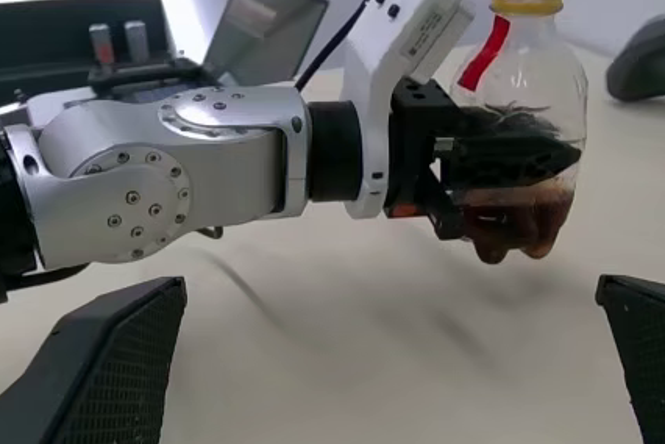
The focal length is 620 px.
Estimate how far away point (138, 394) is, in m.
0.081
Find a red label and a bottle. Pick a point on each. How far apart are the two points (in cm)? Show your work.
Red label: at (475, 69), depth ~ 30.4 cm
Bottle: at (523, 77), depth ~ 29.6 cm
Difference across the image ~ 2.2 cm
Depth difference = 30.4 - 29.6 = 0.8 cm
Distance = sqrt(difference across the image**2 + depth difference**2) = sqrt(2.2**2 + 0.8**2) = 2.3 cm
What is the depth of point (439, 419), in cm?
29.6
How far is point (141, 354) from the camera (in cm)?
8.3
